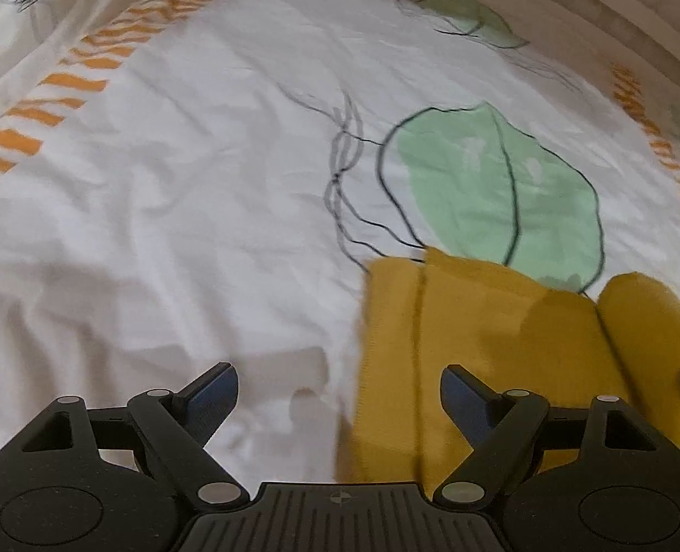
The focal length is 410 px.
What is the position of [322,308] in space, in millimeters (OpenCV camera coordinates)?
(-10, 19, 237)

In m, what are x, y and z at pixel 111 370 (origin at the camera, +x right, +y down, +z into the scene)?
(-0.114, 0.047, 0.179)

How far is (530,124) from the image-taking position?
1.504 feet

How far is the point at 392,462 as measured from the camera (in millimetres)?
188

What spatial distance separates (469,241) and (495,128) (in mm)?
200

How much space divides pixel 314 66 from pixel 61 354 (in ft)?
1.201

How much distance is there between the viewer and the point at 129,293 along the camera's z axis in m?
0.207

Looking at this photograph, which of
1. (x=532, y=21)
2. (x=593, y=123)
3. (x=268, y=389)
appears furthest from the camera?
(x=532, y=21)

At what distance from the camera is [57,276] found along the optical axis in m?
0.198

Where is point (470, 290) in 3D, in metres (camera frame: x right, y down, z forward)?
(0.090, 0.010, 0.274)

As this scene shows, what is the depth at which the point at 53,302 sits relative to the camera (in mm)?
188

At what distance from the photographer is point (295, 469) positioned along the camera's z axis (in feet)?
0.589

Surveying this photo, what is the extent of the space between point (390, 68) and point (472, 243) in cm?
26.6

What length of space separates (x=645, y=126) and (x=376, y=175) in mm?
741

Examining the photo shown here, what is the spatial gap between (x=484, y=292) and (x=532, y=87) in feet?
1.445

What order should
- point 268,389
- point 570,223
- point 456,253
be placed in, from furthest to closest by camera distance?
point 570,223 > point 456,253 > point 268,389

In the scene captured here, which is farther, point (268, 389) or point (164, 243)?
point (164, 243)

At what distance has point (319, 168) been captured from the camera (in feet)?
1.015

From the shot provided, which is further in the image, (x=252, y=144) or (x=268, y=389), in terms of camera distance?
(x=252, y=144)

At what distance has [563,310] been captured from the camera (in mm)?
283

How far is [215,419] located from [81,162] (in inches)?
9.35

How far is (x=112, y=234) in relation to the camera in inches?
8.85

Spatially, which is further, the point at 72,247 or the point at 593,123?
the point at 593,123
